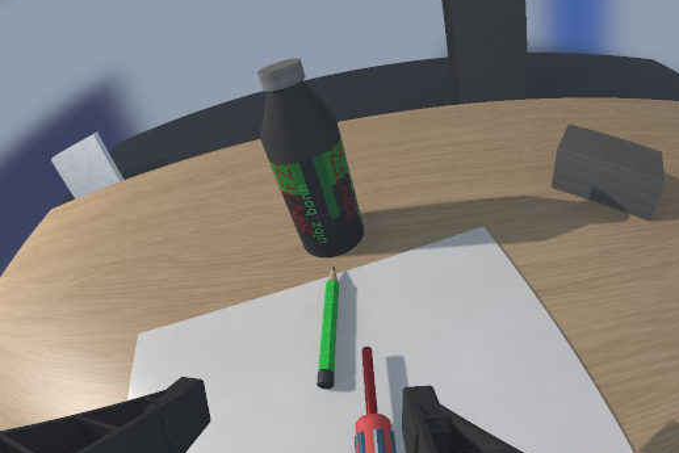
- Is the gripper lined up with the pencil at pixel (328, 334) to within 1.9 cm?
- Yes
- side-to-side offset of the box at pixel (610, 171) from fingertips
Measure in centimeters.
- Right 23.4 cm
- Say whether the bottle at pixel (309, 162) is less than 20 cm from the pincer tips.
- Yes
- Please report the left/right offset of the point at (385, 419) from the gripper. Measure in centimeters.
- Right 3.2 cm
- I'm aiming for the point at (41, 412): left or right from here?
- Left
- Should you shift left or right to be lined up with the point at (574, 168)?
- Right
